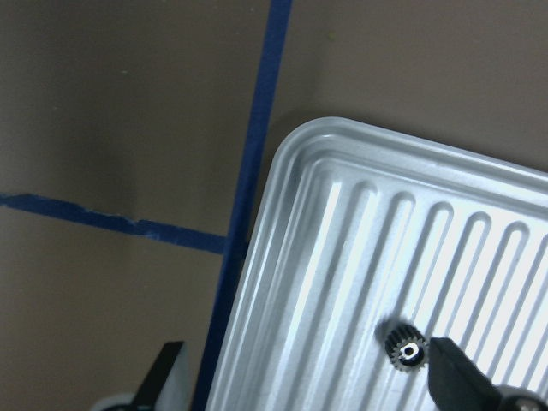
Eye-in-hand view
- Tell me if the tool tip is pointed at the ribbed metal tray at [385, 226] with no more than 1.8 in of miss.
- No
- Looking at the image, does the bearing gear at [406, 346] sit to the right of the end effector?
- Yes
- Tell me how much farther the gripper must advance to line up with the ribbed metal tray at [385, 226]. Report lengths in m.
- Still 0.047 m.
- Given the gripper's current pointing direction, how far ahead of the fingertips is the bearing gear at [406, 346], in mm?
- 43 mm along the approach axis.
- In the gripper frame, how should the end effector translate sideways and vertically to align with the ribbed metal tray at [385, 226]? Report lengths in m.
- Move 0.044 m to the right and 0.044 m up.
